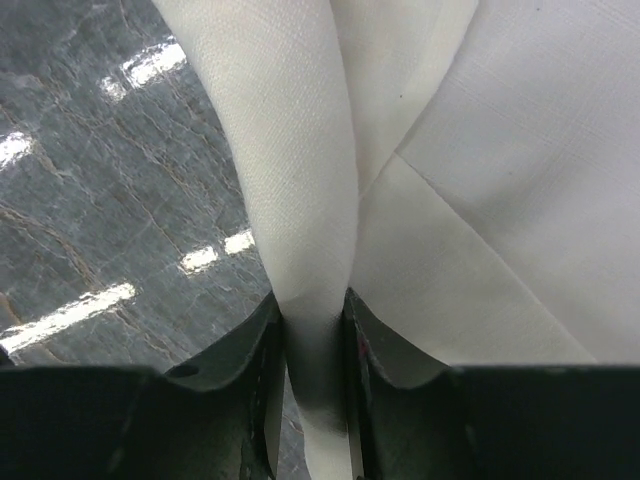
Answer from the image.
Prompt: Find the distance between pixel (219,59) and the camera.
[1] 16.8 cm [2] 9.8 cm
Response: [2] 9.8 cm

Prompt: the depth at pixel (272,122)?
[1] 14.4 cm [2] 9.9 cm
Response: [2] 9.9 cm

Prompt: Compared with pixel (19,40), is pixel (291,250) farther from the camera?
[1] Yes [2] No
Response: [2] No

